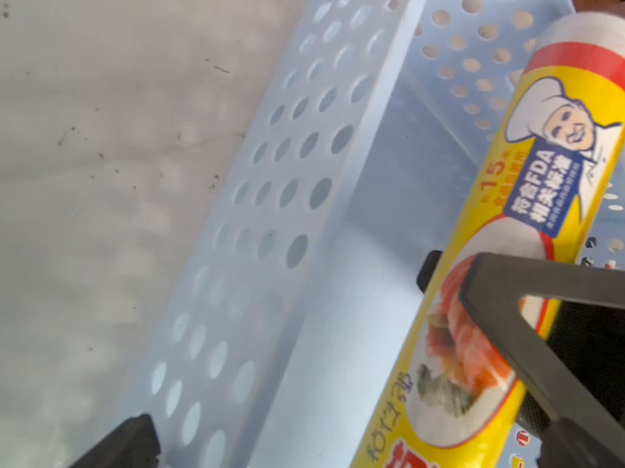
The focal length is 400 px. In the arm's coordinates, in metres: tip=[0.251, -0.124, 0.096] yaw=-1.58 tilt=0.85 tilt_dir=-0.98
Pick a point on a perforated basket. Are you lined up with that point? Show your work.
Perforated basket: at (282, 330)
Spot straight below the gripper: (211, 349)
Gap right in the picture ≈ -0.015 m (as if seen from straight overhead; perspective puts the point's pixel right of the landing spot)
Gap up in the picture ≈ 0.026 m
Picture right, in the arm's axes = (cos(yaw), sin(yaw)) = (cos(-1.58), sin(-1.58)) = (-0.009, -1.000)
Picture up, in the arm's axes = (-sin(yaw), cos(yaw)) = (1.000, -0.009)
Move = gap right · picture right + gap up · picture up = -0.015 · (-0.009, -1.000) + 0.026 · (1.000, -0.009) = (0.026, 0.015) m
Goal = tip + move = (0.251, -0.124) + (0.026, 0.015) = (0.277, -0.109) m
Distance to move = √(0.026² + 0.015²) = 0.030 m
Lined up (within 0.02 m)? 0.030 ≥ 0.02, so no
